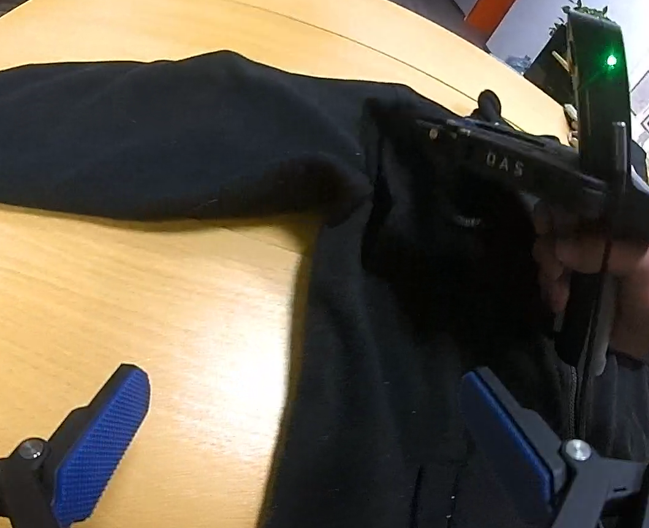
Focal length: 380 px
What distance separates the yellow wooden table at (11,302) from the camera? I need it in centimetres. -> 15.8 cm
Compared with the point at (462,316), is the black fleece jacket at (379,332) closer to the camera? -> yes
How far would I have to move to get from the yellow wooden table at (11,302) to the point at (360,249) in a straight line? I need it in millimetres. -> 217 mm
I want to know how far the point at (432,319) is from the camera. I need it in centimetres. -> 24.2 cm
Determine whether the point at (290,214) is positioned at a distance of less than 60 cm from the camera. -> yes
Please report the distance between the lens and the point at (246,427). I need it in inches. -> 6.9 in
